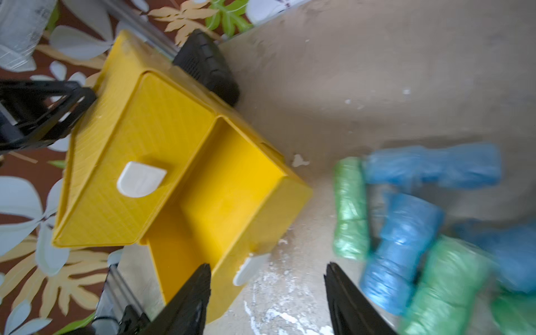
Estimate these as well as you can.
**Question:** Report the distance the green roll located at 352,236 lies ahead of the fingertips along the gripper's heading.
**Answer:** About 8.8 cm

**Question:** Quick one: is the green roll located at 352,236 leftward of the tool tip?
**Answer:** No

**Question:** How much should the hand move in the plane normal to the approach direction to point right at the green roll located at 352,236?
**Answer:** Right by 9.1 cm and down by 6.5 cm

